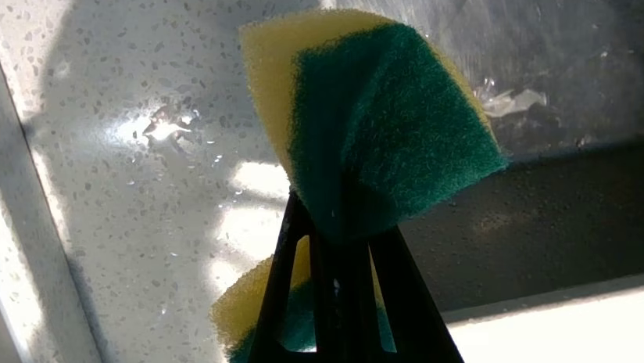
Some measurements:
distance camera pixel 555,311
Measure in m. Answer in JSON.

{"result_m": 0.314}

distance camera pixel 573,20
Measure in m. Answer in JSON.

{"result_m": 0.493}

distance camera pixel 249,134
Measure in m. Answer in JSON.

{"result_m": 0.253}

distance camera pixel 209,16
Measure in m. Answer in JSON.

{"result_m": 0.235}

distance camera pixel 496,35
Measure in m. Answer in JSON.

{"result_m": 0.484}

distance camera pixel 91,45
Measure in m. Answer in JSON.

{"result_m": 0.230}

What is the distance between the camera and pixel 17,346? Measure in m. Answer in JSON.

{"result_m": 0.217}

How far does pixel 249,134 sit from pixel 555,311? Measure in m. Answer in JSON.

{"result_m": 0.214}

